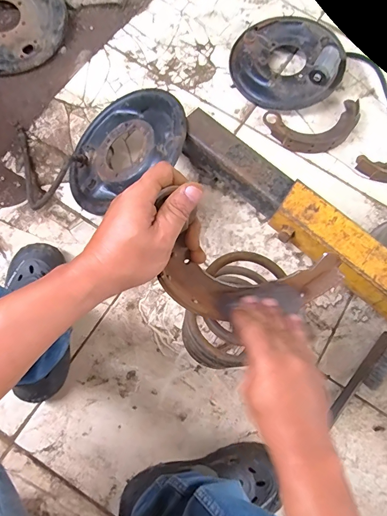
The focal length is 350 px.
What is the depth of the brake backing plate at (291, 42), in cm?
84.3
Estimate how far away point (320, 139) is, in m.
0.809
